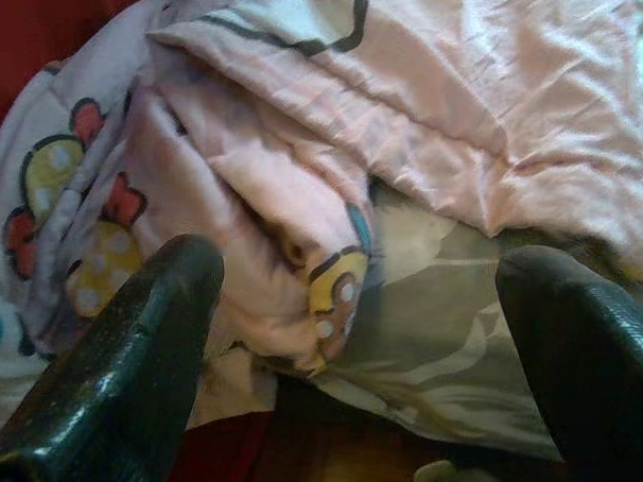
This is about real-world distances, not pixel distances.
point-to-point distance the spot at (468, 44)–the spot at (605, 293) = 296 millimeters.
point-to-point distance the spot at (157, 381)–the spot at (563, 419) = 72 millimeters.
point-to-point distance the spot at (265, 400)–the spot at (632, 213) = 269 millimeters.
